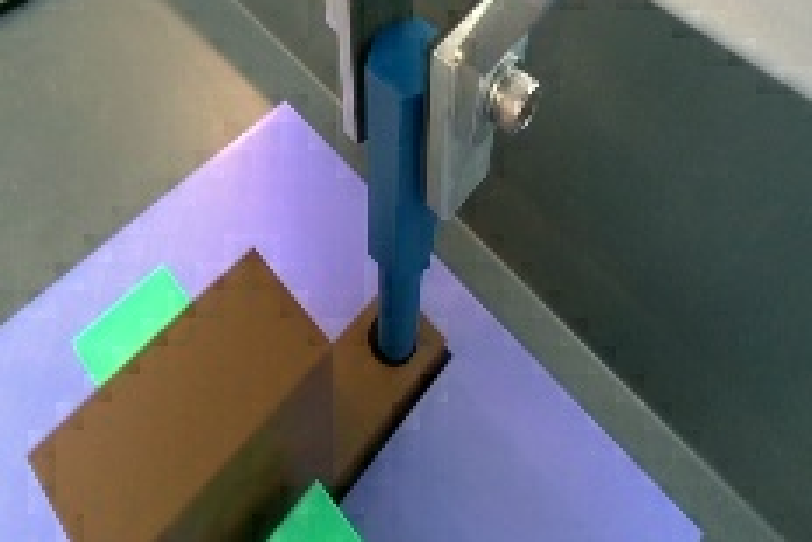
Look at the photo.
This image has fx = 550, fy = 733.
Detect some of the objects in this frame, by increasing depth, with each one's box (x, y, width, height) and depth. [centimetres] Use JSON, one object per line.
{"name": "green block", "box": [74, 266, 115, 119], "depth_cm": 15.9}
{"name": "brown block", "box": [332, 304, 116, 189], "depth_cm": 20.1}

